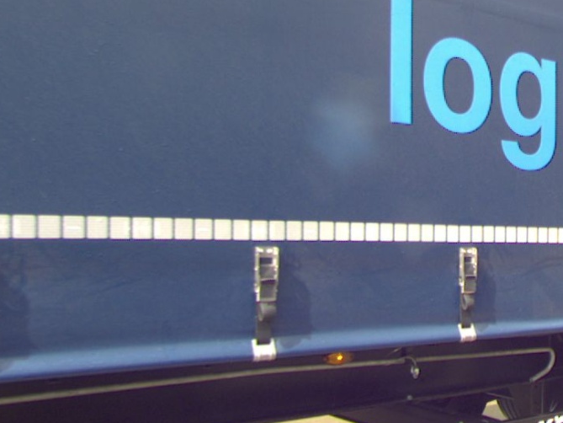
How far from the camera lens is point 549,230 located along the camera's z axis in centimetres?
276

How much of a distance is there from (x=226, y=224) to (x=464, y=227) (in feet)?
2.66

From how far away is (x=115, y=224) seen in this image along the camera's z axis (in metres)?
2.02

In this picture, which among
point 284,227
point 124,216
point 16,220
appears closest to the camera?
point 16,220

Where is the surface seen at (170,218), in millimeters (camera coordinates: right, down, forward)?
(-258, 19, 2119)

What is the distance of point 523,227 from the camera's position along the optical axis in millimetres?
2663

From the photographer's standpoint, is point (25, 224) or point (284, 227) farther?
point (284, 227)

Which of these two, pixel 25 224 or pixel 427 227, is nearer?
pixel 25 224

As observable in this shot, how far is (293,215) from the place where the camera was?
2.29 m

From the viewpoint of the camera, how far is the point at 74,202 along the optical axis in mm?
1981

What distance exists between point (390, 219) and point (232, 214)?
50 cm

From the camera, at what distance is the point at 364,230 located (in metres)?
2.41

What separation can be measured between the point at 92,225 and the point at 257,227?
0.42 meters

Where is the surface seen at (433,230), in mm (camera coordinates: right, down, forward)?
(465, 57, 2516)

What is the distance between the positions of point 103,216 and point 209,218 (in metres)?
0.26

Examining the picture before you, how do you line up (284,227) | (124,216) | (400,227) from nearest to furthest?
(124,216) → (284,227) → (400,227)

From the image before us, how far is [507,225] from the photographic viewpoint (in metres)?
2.63

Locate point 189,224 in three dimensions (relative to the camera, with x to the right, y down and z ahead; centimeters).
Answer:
(-21, 3, 212)

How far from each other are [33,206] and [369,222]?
2.98 ft

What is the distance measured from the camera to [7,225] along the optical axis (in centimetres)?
195

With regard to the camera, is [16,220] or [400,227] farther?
[400,227]

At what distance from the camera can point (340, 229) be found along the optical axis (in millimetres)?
2372

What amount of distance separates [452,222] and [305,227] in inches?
20.6
